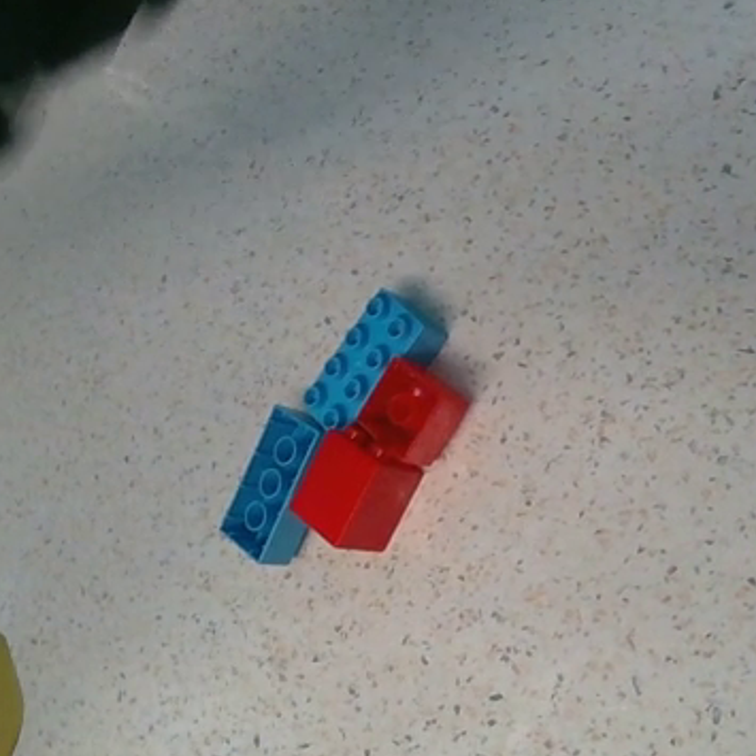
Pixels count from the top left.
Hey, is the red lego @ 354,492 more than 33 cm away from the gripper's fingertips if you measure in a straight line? no
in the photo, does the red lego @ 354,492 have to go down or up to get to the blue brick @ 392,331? up
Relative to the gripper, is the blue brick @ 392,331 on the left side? yes
